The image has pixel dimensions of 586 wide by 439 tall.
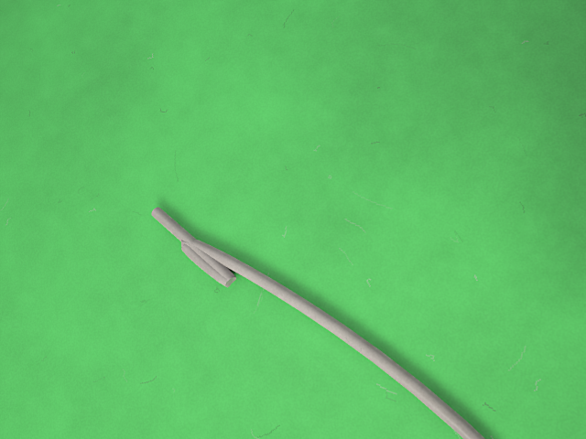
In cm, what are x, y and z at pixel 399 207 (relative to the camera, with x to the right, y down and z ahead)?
(4.1, -0.5, 18.4)

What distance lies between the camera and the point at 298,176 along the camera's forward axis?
200mm

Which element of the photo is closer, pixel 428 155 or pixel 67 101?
pixel 428 155

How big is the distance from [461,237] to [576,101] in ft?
0.213

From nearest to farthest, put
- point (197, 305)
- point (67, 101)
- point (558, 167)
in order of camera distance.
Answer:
point (558, 167)
point (197, 305)
point (67, 101)

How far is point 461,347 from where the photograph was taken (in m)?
0.165

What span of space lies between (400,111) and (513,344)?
0.318 feet

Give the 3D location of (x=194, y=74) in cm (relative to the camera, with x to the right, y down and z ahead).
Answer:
(-4.7, -7.0, 23.0)

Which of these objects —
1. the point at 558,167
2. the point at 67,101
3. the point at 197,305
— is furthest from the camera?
the point at 67,101

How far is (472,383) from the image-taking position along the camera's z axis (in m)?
0.161

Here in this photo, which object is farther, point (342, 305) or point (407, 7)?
point (407, 7)

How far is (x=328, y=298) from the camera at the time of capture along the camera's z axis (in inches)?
7.21

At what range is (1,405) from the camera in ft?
0.704

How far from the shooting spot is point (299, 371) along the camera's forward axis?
0.588 ft

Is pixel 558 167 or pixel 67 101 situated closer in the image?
pixel 558 167

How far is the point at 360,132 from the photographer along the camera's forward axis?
0.197 metres

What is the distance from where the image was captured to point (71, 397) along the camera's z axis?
0.205m

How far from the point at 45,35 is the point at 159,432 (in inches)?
8.72

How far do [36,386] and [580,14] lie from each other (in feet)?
0.891

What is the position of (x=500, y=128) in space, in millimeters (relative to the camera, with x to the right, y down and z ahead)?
(78, -34, 180)

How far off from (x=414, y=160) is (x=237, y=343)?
0.100 metres

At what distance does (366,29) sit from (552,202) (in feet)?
0.344

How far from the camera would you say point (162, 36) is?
24.2 centimetres
